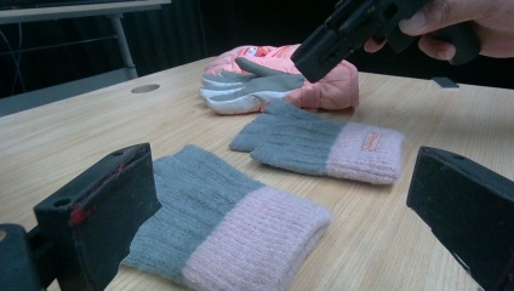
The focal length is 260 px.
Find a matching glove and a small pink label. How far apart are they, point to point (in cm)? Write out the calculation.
Matching glove: at (309, 144), depth ≈ 24.1 cm
Small pink label: at (371, 140), depth ≈ 23.0 cm
Difference in the image plane ≈ 5.2 cm
Depth difference = 24.1 - 23.0 = 1.1 cm
Total distance = √(difference in the image plane² + depth difference²) = √(5.2² + 1.1²) = 5.3 cm
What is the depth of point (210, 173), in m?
0.212
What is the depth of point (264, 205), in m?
0.166
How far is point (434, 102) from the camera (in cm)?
33.1
